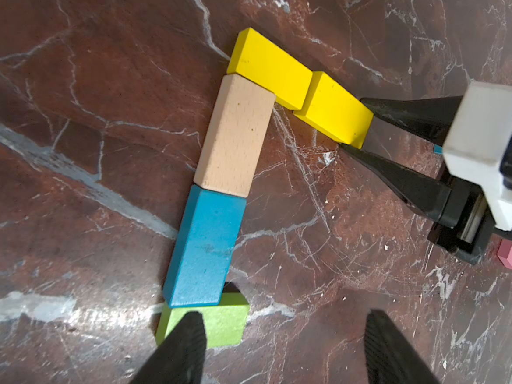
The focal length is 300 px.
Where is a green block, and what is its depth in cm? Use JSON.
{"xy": [219, 318], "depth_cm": 17.3}
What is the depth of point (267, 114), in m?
0.171
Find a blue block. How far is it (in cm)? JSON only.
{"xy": [205, 248], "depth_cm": 15.9}
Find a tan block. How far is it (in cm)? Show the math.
Position in the image: (234, 135)
Edges: (219, 192), (251, 81)
Apparent span = √((251 − 219)² + (192 − 81)²) = 116 px
Actual span ≈ 5.9 cm
Depth = focal length × actual span / apparent span = 300 × 5.9 / 116 = 15.3 cm
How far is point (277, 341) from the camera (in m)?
0.221
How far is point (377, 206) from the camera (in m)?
0.272
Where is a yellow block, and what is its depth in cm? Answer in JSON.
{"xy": [270, 69], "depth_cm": 17.0}
